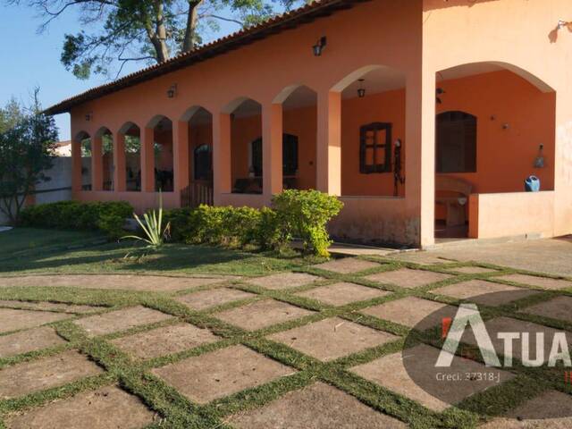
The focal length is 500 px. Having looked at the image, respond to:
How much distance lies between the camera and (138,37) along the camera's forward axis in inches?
872

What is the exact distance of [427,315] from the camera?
4387mm

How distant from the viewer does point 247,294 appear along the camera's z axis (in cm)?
529

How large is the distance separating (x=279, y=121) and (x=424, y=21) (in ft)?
12.4

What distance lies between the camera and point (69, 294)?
219 inches

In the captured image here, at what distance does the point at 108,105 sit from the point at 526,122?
12.3 meters

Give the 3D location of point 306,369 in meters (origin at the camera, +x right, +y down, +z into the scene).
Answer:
(0.13, 1.03, 3.29)

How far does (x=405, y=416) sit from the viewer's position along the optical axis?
2.66m

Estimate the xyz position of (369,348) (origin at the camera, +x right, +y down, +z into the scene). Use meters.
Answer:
(0.62, 0.99, 3.67)

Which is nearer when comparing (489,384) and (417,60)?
(489,384)

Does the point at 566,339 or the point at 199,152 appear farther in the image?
the point at 199,152

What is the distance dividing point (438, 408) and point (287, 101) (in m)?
11.8

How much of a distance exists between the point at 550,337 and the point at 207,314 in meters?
2.85

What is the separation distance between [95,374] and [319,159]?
6555 mm

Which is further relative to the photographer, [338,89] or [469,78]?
[469,78]

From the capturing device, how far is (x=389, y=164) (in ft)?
40.7

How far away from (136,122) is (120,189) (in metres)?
2.33

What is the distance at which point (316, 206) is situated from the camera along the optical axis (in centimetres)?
716

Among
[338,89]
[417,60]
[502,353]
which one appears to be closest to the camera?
[502,353]

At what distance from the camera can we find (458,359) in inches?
134

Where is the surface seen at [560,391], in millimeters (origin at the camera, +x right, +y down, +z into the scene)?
(1602, 1034, 2887)

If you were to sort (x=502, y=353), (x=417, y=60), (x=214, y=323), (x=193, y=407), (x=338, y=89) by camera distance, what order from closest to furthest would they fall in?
(x=193, y=407) → (x=502, y=353) → (x=214, y=323) → (x=417, y=60) → (x=338, y=89)

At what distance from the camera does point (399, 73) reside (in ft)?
33.3
